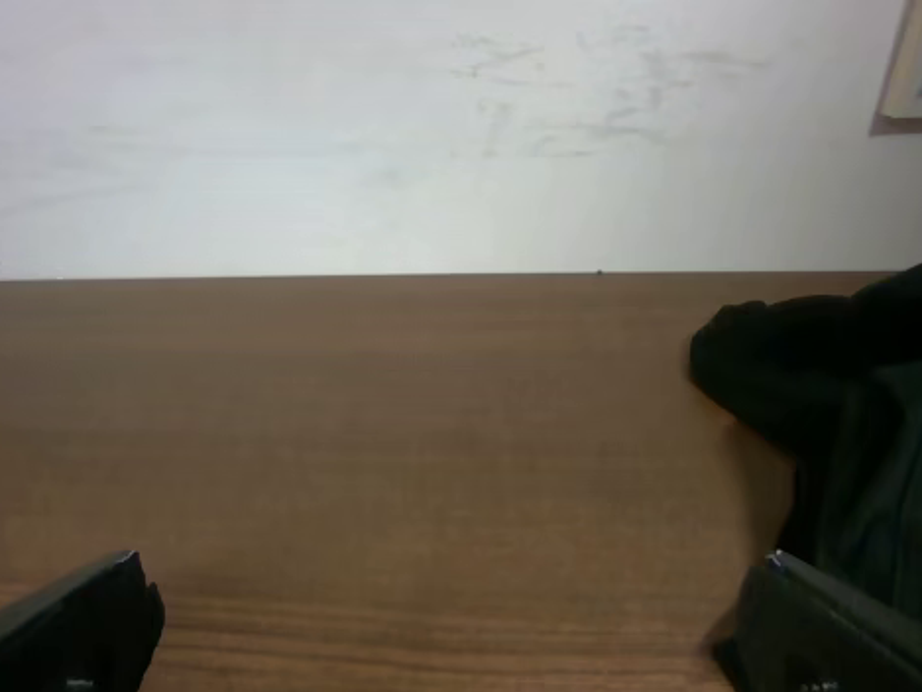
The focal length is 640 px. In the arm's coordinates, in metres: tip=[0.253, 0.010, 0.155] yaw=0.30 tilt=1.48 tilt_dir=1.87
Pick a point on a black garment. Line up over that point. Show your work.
Black garment: pixel (907, 382)
Spot straight below the gripper: below the image
Offset right in the image ≈ 0.206 m
Offset up in the image ≈ 0.177 m
Image right, in the arm's axes = (cos(yaw), sin(yaw)) = (cos(0.30), sin(0.30)) = (0.955, 0.296)
Image up, in the arm's axes = (-sin(yaw), cos(yaw)) = (-0.296, 0.955)
Move = offset right · image right + offset up · image up = 0.206 · (0.955, 0.296) + 0.177 · (-0.296, 0.955) = (0.144, 0.230) m
Goal = tip + move = (0.253, 0.010) + (0.144, 0.230) = (0.397, 0.240) m
Length of the move = √(0.144² + 0.230²) = 0.271 m
Already lined up (within 0.02 m)? 0.271 ≥ 0.02, so no
